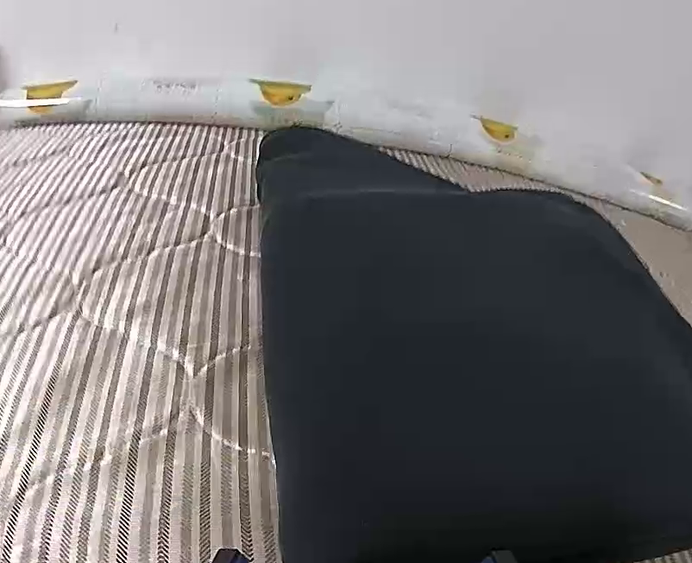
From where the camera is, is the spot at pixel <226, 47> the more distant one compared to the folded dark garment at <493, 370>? yes
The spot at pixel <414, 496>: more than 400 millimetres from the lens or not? no
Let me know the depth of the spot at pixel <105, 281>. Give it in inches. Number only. 11.5
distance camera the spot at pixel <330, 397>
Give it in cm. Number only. 18.6
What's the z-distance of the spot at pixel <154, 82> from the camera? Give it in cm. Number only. 50.0
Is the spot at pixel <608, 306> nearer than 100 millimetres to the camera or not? no
